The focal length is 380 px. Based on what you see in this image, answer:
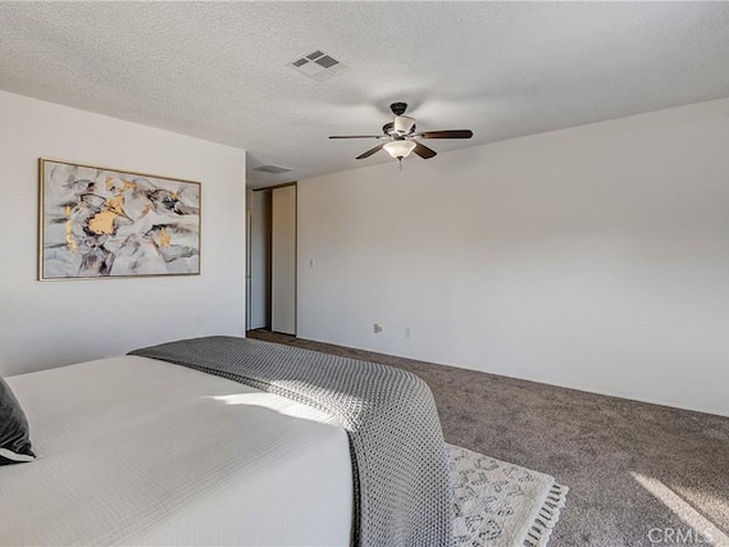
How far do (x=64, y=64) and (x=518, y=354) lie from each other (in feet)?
14.1

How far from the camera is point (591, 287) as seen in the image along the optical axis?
11.1 ft

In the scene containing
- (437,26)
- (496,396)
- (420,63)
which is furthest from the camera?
(496,396)

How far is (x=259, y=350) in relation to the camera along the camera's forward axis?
2127 millimetres

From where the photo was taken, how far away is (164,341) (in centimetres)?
367

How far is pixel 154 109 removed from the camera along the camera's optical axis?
312cm

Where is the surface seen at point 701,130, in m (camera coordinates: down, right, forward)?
(-1.12, 2.64, 2.86)

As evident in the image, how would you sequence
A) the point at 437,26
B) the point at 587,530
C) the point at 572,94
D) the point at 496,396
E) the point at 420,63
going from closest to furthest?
the point at 587,530
the point at 437,26
the point at 420,63
the point at 572,94
the point at 496,396

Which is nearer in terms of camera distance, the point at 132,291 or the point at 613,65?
the point at 613,65

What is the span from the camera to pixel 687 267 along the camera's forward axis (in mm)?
2946

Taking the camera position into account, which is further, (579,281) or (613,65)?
(579,281)

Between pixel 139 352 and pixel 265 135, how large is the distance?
2.32 m

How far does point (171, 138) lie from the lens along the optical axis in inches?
145

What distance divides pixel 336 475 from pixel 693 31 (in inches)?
110

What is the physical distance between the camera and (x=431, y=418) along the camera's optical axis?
5.04ft

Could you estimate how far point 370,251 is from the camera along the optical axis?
498 centimetres

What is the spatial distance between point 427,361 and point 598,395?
178cm

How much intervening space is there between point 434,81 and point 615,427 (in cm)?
277

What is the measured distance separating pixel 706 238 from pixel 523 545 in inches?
110

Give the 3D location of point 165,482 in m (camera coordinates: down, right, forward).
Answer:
(0.53, -0.50, 0.97)

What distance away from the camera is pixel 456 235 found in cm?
422

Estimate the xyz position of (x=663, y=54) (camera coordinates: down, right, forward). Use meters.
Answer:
(-1.31, 1.79, 2.19)

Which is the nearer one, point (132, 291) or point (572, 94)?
point (572, 94)
